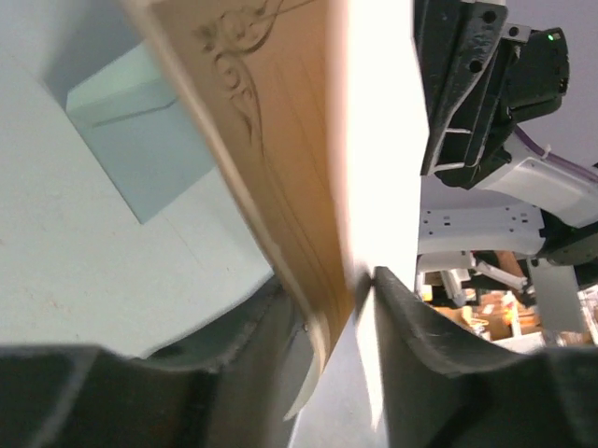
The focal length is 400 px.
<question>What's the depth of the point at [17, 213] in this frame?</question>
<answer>12 inches</answer>
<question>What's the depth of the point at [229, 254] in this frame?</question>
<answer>19 inches</answer>
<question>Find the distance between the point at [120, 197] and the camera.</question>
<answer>15 inches</answer>
